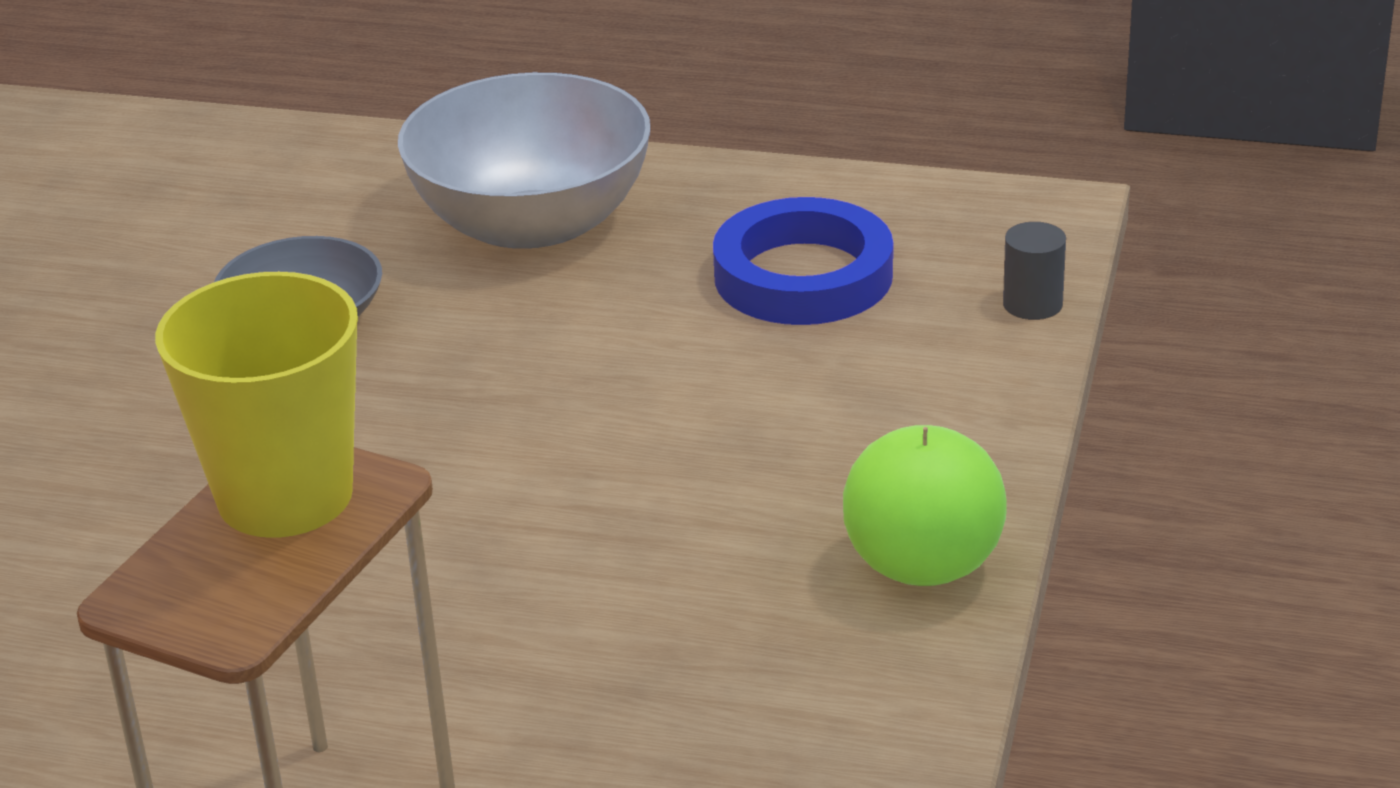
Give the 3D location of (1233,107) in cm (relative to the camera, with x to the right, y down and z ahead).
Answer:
(65.0, -34.9, 309.4)

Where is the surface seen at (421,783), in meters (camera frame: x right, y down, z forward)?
(-0.132, 0.185, 1.207)

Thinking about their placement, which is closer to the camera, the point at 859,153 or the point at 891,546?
the point at 891,546

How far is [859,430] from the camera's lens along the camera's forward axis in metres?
1.43

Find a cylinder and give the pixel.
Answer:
(1034, 270)

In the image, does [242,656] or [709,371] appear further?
[709,371]

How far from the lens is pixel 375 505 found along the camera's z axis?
42.83 inches

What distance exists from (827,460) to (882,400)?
6.5 cm

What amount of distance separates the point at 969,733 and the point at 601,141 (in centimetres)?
57.6

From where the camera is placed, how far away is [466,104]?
1.65 m

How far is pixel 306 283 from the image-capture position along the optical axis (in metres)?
1.07

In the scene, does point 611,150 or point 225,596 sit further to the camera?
point 611,150

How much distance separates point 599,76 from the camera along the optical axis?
332.8cm

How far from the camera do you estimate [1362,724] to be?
225.6cm

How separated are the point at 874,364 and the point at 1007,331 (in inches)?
3.38

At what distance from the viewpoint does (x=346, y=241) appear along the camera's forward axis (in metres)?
1.56

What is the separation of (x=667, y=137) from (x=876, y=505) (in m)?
1.95

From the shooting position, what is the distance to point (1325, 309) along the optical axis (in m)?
2.81

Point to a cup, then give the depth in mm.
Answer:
(274,421), 1028 mm
